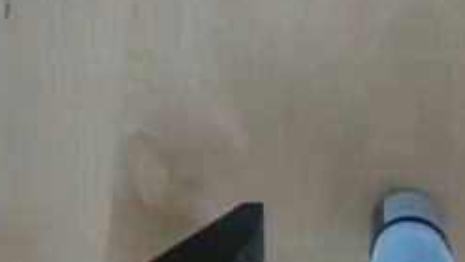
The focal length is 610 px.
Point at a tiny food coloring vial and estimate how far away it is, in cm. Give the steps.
Position in the image: (409, 257)
Edge pixels: (372, 259), (452, 253)
Size in pixels = sqrt((452 - 372)^2 + (259 - 253)^2) = 80 px
Actual size ≈ 1.7 cm
Depth = focal length * actual size / size in pixels = 610 * 1.7 / 80 = 13.0 cm
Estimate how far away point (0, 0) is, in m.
0.160
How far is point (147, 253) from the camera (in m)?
0.170
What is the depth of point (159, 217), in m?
0.168
